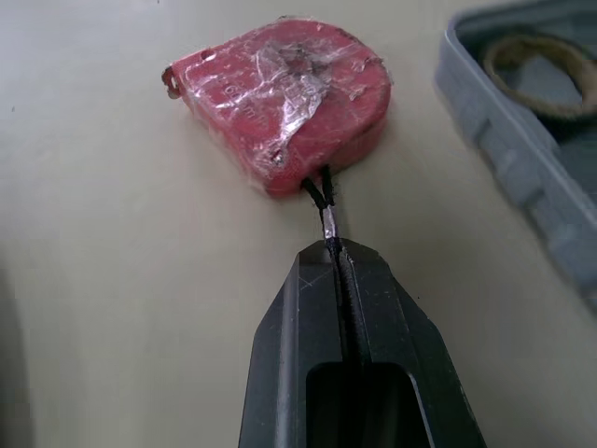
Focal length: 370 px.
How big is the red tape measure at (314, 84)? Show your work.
Physical size ≈ 5.7 cm
Endpoints: (217, 137), (375, 53)
Size in pixels = √((375 − 217)² + (137 − 53)²) = 179 px
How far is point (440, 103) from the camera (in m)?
0.120
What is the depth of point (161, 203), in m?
0.106
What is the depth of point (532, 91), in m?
0.114
